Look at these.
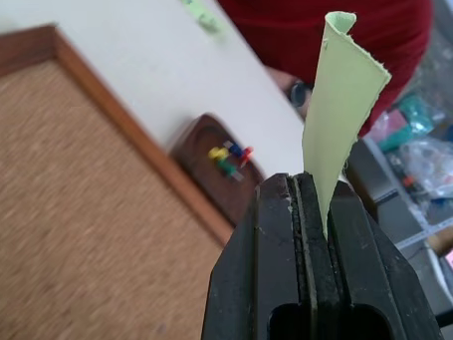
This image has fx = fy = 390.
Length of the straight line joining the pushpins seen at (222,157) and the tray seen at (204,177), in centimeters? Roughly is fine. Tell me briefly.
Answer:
Straight line: 4 cm.
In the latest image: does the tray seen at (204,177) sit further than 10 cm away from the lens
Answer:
Yes
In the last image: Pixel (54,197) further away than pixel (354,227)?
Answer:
Yes
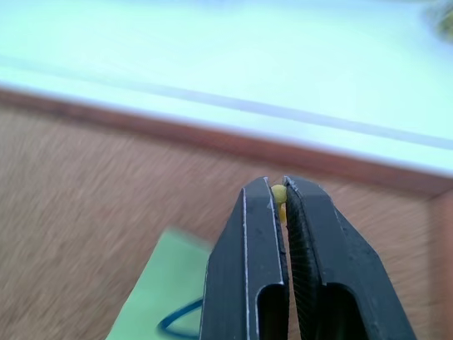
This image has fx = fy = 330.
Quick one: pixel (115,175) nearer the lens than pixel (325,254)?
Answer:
No
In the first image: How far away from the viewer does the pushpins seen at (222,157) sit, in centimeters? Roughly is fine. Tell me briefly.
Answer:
29 cm from the camera.
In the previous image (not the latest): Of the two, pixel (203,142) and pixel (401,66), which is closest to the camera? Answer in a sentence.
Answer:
Pixel (203,142) is closer.
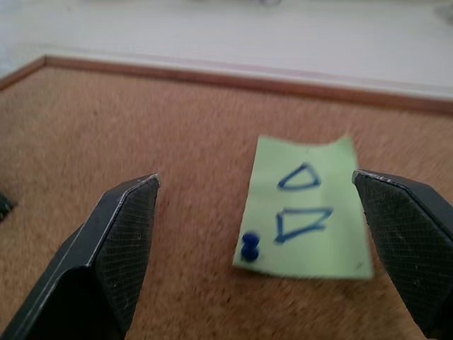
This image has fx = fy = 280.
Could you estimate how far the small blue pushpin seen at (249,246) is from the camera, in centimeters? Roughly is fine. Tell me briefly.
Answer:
11 cm or so.
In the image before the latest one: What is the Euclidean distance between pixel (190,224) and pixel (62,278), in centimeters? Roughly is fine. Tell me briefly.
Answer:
Approximately 6 cm.
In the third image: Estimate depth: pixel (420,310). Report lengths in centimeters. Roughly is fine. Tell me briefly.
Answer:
7 cm or so.
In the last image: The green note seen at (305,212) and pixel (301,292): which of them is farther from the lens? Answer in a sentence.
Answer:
The green note seen at (305,212) is the more distant one.
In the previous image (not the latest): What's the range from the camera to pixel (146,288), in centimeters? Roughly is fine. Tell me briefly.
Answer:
Depth: 13 cm.
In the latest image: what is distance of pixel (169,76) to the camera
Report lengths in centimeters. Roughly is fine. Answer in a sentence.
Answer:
It's about 24 cm away.
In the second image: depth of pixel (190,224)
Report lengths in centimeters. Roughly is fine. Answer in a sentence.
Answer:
Its depth is about 15 cm.
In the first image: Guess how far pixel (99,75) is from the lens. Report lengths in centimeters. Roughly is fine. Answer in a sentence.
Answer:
The depth is 22 cm.
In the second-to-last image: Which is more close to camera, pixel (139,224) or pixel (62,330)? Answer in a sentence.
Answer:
Pretty sure it's pixel (62,330).
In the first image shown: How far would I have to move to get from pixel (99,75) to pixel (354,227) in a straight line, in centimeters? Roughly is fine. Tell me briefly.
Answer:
~19 cm
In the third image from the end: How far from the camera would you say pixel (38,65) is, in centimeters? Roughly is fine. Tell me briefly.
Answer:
Depth: 20 cm.
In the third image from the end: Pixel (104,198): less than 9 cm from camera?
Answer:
No
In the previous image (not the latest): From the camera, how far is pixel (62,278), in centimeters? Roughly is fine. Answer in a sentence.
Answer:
Its depth is about 13 cm.
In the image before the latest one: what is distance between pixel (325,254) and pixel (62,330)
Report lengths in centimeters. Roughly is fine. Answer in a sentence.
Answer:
My estimate is 11 cm.
